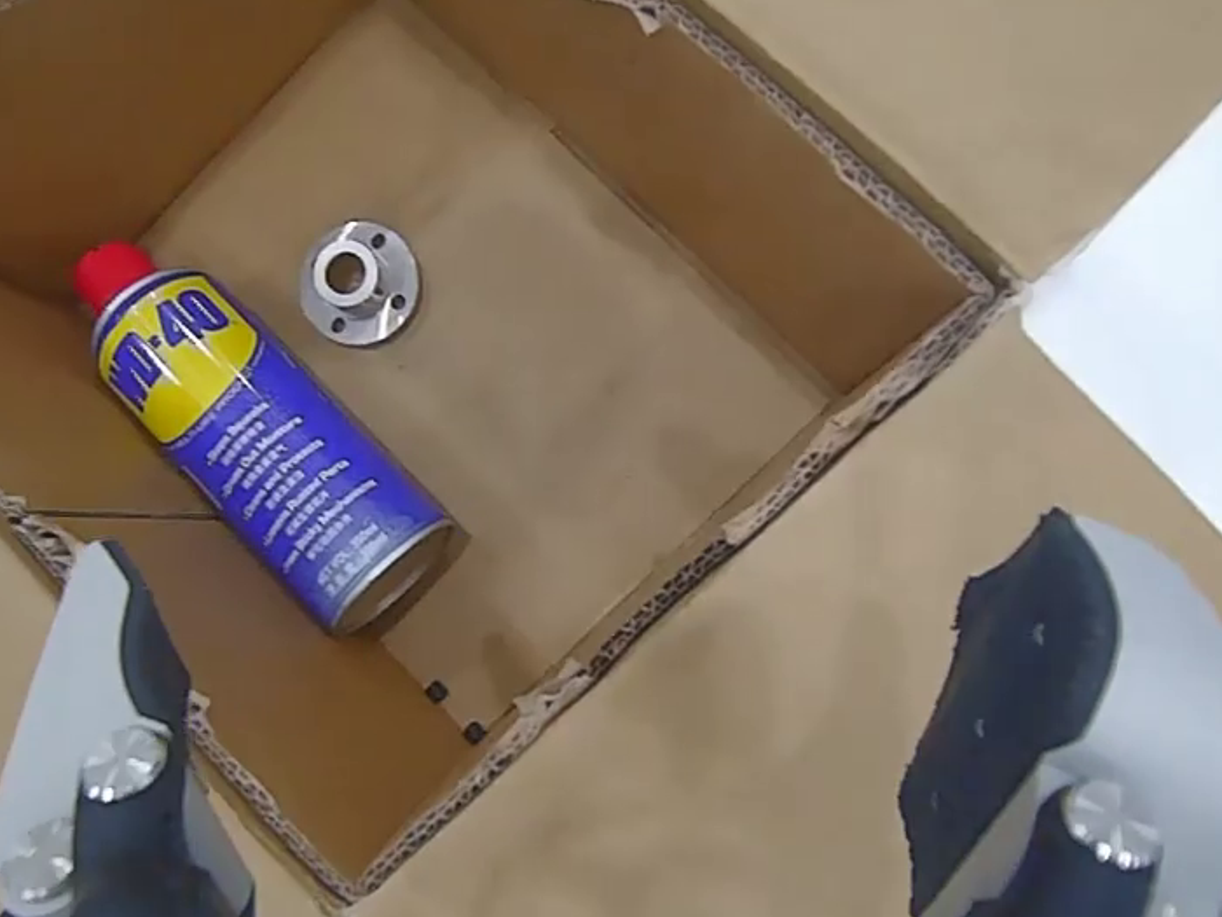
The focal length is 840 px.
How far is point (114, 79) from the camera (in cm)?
32.3
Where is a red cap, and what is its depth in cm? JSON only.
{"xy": [110, 273], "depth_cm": 34.9}
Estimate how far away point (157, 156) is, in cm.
36.9
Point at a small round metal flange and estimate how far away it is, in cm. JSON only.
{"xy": [362, 287], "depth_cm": 38.1}
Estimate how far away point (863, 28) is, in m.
0.192
